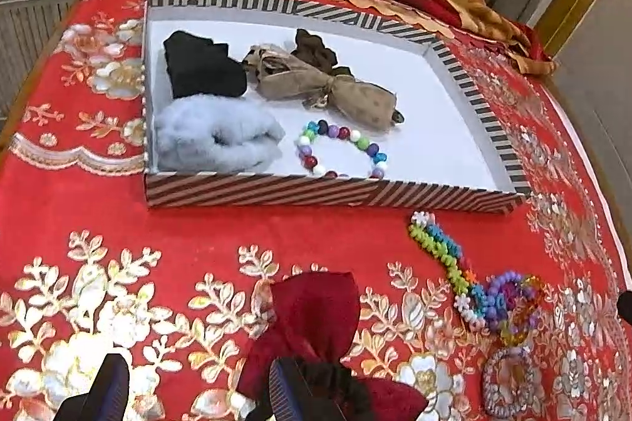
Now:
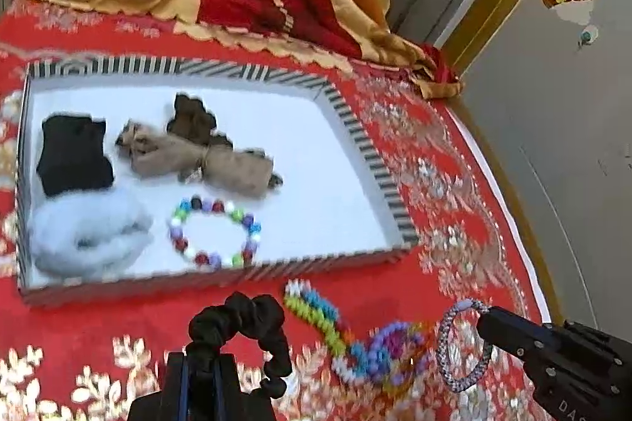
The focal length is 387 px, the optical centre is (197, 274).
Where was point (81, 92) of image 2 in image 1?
[200, 22]
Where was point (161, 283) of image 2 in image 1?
[296, 190]
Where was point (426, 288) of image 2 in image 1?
[535, 246]
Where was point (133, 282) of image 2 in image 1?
[269, 182]
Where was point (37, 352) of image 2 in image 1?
[154, 254]
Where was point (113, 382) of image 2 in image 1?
[237, 292]
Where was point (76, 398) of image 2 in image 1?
[194, 305]
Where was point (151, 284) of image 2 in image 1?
[285, 189]
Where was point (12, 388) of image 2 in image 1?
[122, 290]
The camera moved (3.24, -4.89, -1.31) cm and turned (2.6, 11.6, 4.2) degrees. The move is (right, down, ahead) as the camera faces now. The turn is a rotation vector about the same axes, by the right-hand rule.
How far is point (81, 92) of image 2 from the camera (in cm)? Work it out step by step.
In image 1: (200, 22)
Lens distortion: too large to triangulate
Estimated depth ~ 33.4 cm
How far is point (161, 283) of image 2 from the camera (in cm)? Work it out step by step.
In image 1: (296, 190)
Lens distortion: small
With the camera's turn undone = (296, 190) rotated by (-2.6, -11.6, -4.2) degrees = (210, 206)
Disparity in y = 206 - 283 = -77 px
Pixels from centre = 206 - 274 = -68 px
Depth = (focal length * move down - pixels from centre * move ahead) / disparity = (387 * (-4.89) - (-68) * (-1.31)) / (-77) = (-1892.43 - 89.08) / (-77) = -1981.51 / (-77) = 25.7 cm
